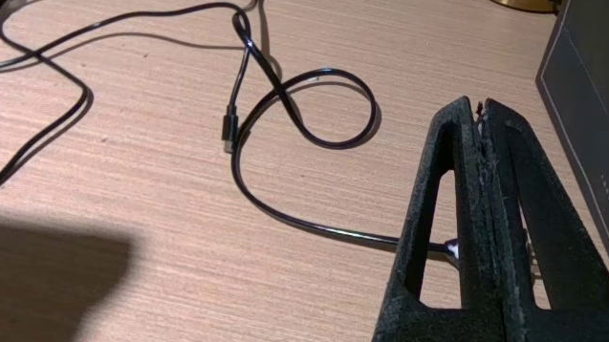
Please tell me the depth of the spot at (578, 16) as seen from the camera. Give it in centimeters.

35.9 centimeters

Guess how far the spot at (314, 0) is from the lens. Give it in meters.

0.497 meters

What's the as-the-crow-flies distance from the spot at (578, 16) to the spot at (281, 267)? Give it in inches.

9.2 inches

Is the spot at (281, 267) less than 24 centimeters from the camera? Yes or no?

No

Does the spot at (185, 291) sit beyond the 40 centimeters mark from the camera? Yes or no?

No

